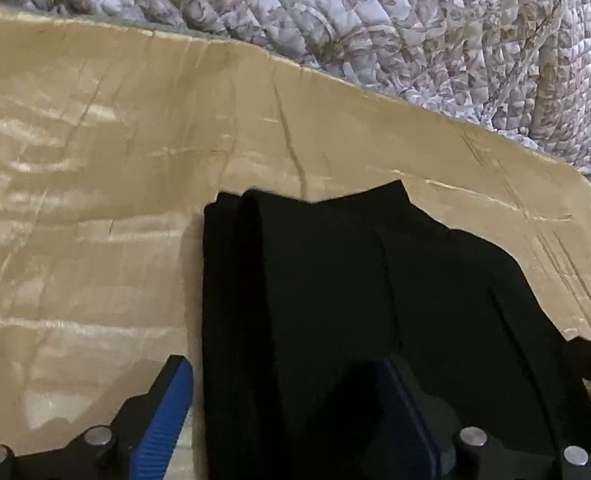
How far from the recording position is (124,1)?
311mm

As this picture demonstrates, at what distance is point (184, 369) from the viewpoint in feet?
0.34

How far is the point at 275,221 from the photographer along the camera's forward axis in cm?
14.7

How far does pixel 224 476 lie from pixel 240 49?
358 millimetres

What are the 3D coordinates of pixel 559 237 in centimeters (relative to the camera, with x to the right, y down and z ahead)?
(29.3, -0.7, 34.3)

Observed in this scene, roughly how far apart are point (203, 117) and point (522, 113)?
22.35 inches

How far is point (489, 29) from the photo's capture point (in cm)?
41.6

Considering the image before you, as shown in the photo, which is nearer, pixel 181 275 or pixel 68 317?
pixel 68 317

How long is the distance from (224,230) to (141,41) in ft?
0.83

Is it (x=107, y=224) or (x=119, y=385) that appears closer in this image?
(x=119, y=385)

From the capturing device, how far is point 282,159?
0.24 m

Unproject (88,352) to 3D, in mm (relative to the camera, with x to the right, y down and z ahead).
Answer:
(-73, 39, 114)

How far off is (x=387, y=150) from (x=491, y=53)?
331 millimetres

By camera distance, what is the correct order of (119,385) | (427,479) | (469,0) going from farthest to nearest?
(469,0) → (119,385) → (427,479)

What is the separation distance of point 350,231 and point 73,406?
126mm

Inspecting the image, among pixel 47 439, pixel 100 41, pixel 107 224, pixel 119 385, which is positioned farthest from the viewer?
pixel 100 41

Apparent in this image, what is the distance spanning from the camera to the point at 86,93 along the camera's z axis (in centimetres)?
21.9

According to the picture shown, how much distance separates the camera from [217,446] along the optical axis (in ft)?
0.34

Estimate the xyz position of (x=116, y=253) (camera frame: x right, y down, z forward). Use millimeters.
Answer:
(-77, 5, 149)

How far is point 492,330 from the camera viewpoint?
169mm

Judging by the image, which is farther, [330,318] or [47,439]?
[330,318]

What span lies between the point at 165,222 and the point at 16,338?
0.281 feet

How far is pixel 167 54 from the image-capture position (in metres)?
0.29
